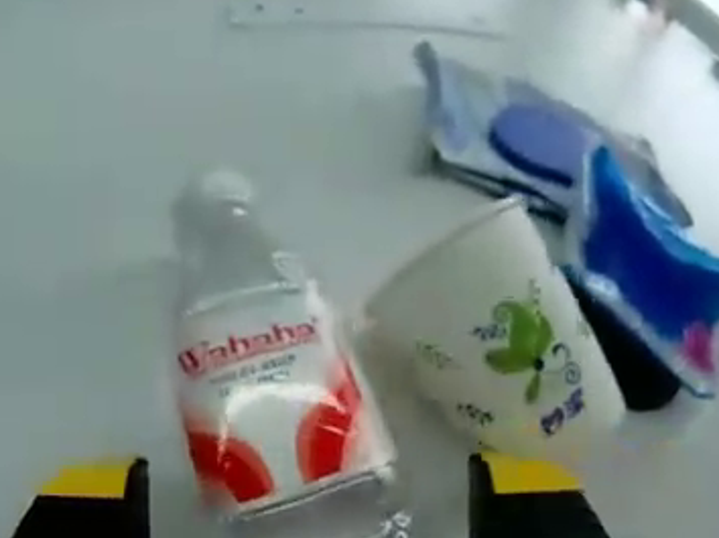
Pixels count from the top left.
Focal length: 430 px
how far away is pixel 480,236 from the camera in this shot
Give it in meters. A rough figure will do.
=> Roughly 0.13 m.
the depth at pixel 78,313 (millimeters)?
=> Roughly 149 mm.
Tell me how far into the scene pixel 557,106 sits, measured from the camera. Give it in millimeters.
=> Roughly 296 mm.
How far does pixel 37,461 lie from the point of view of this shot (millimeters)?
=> Roughly 114 mm.
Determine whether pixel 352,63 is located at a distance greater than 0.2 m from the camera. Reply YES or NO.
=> YES.
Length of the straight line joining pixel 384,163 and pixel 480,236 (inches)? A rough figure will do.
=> Roughly 5 in.
